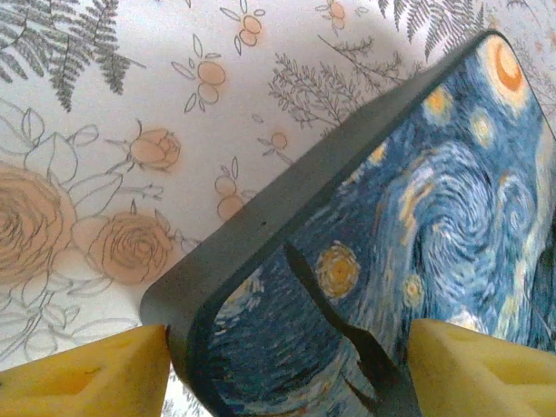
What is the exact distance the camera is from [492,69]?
0.135 meters

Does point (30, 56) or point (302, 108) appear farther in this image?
point (302, 108)

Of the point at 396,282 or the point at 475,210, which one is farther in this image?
the point at 475,210

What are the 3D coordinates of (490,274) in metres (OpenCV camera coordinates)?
(0.072, 0.022, 0.117)

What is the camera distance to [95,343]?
80 mm

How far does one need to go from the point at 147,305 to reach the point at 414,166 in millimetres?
99

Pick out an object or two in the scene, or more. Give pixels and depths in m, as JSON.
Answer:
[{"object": "box", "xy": [425, 210], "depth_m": 0.104}]

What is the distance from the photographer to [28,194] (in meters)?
0.119

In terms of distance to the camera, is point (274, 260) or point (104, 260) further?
point (104, 260)

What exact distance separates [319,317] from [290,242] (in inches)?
0.76

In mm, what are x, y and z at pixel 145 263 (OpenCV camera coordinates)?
(-50, 21, 135)

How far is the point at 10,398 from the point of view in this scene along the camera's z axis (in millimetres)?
61

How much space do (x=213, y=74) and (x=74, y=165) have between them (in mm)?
71

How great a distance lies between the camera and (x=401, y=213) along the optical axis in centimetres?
9.9

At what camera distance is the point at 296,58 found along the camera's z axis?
185 millimetres

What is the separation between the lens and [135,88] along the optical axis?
142 mm

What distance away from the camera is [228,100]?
0.162 m

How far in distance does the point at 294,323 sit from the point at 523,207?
10.9 centimetres
